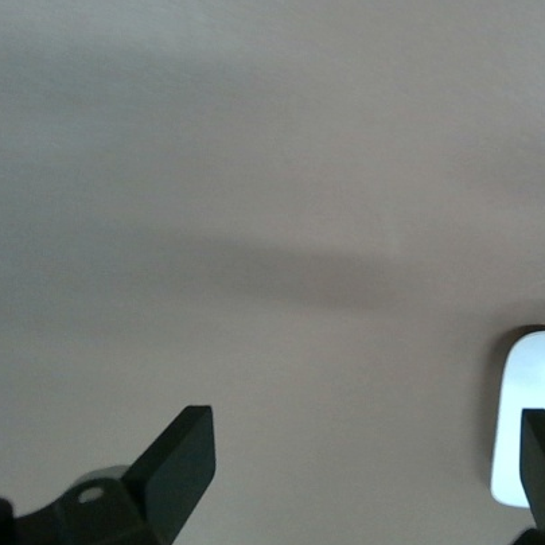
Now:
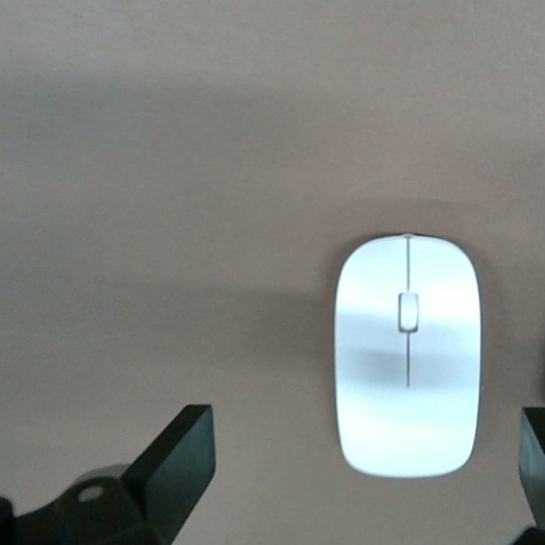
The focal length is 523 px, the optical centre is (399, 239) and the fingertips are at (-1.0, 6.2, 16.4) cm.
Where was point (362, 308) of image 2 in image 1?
[523, 386]
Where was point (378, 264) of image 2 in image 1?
[537, 353]
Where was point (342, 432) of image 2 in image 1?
[495, 477]
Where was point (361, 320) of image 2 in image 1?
[522, 395]
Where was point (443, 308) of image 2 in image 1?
out of view
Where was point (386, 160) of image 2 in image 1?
[544, 273]
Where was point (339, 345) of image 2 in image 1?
[502, 413]
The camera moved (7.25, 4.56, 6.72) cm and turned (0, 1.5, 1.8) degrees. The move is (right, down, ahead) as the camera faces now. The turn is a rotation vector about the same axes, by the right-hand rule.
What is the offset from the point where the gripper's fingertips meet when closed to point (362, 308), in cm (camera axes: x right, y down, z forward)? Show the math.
Same point in image 1: (523, 386)
Lens distortion: small
Corrected for the turn = (523, 386) rotated by (0, -1.5, -1.8) degrees = (513, 381)
Parallax in x = 513 - 362 = 151 px
Pixels from centre = 513 - 399 = 114 px
Depth = (focal length * move right - pixels from centre * move ahead) / parallax = (523 * 7.25 - 114 * 6.72) / 151 = (3791.75 - 766.08) / 151 = 3025.67 / 151 = 20.0 cm
Right of the camera = (x - centre x) * depth / focal length = (362 - 399) * 20.0 / 523 = -1.4 cm
Down from the camera = (y - centre y) * depth / focal length = (308 - 239) * 20.0 / 523 = 2.6 cm
Offset = (right, down, depth) - fingertips = (-1.4, 2.6, 20.0) - (-1.0, 6.2, 16.4) = (-0.4, -3.6, 3.6) cm
If I closed now, would that point be between the fingertips? no
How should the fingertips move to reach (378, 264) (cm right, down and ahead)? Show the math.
Same point in image 1: (537, 353)
Lens distortion: small
Corrected for the turn = (537, 353) rotated by (0, -1.5, -1.8) degrees = (526, 348)
Parallax in x = 526 - 378 = 148 px
Pixels from centre = 526 - 399 = 127 px
Depth = (focal length * move right - pixels from centre * move ahead) / parallax = (523 * 7.25 - 127 * 6.72) / 148 = (3791.75 - 853.44) / 148 = 2938.31 / 148 = 19.9 cm
Right of the camera = (x - centre x) * depth / focal length = (378 - 399) * 19.9 / 523 = -0.8 cm
Down from the camera = (y - centre y) * depth / focal length = (264 - 239) * 19.9 / 523 = 1.0 cm
Offset = (right, down, depth) - fingertips = (-0.8, 1.0, 19.9) - (-1.0, 6.2, 16.4) = (0.2, -5.2, 3.5) cm
If I closed now, would that point be between the fingertips? no
